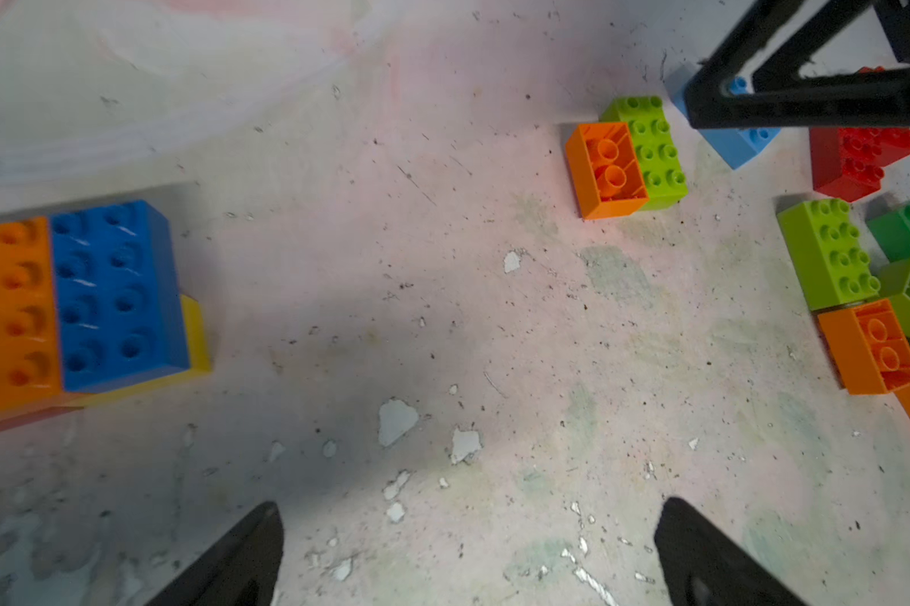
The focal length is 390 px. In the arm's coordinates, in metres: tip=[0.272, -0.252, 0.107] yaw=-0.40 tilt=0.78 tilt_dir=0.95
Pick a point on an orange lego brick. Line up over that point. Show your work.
Orange lego brick: at (606, 174)
Going straight down, the gripper lands at: (427, 456)
Error right in the image ≈ 0.097 m
Error up in the image ≈ 0.141 m
Image right, in the arm's axes = (cos(yaw), sin(yaw)) = (cos(-0.40), sin(-0.40)) = (0.921, -0.389)
Image up, in the arm's axes = (-sin(yaw), cos(yaw)) = (0.389, 0.921)
Move = error right × image right + error up × image up = 0.097 × (0.921, -0.389) + 0.141 × (0.389, 0.921) = (0.144, 0.092) m
Goal = tip + move = (0.272, -0.252) + (0.144, 0.092) = (0.416, -0.160) m
Length of the move = √(0.144² + 0.092²) = 0.171 m
Lined up before moving (within 0.02 m)? 0.171 ≥ 0.02, so no
